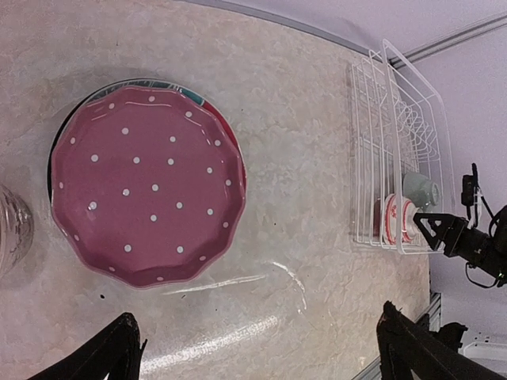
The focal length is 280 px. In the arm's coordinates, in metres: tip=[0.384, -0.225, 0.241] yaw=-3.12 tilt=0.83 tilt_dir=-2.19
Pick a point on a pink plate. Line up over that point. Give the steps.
Pink plate: pixel (146, 176)
Going straight down, the gripper lands at: (153, 276)
Offset right in the image ≈ -0.006 m
Offset up in the image ≈ 0.094 m
Image right, in the arm's axes = (cos(yaw), sin(yaw)) = (cos(-3.12), sin(-3.12)) = (-1.000, -0.022)
Image up, in the arm's axes = (-sin(yaw), cos(yaw)) = (0.022, -1.000)
Move = offset right × image right + offset up × image up = -0.006 × (-1.000, -0.022) + 0.094 × (0.022, -1.000) = (0.008, -0.094) m
Target = tip + move = (0.384, -0.225) + (0.008, -0.094) = (0.392, -0.319) m
Distance to move = √(0.008² + (-0.094)²) = 0.094 m
Lined up before the move (within 0.02 m)? 0.094 ≥ 0.02, so no
